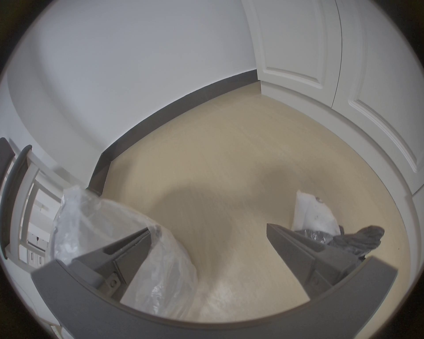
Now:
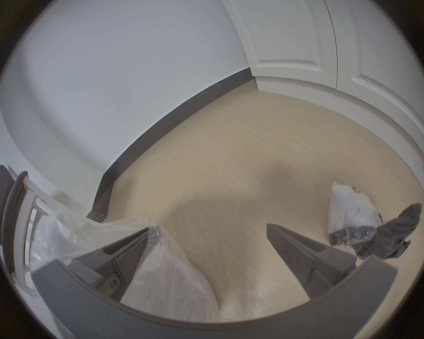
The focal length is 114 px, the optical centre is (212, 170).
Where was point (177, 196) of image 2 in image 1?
[171, 182]
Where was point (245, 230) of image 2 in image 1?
[225, 218]
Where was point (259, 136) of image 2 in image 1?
[252, 140]
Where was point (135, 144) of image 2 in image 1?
[136, 127]
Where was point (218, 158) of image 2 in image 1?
[212, 154]
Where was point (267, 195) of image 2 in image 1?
[248, 192]
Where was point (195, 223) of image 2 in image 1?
[184, 207]
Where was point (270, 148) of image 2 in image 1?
[259, 152]
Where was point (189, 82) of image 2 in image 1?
[197, 75]
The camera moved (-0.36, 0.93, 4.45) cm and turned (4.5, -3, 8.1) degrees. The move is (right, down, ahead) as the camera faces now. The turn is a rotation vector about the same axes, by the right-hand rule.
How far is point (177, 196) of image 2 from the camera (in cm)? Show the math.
Same point in image 1: (171, 182)
Lens distortion: small
Without the rotation = (171, 182) rotated by (-4.5, 3, -8.1) degrees = (180, 196)
Disparity in x = 180 - 177 = 3 px, too small to triangulate
Depth: about 33.0 cm
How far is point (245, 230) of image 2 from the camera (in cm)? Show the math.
Same point in image 1: (225, 218)
Lens distortion: too large to triangulate
Depth: about 20.6 cm
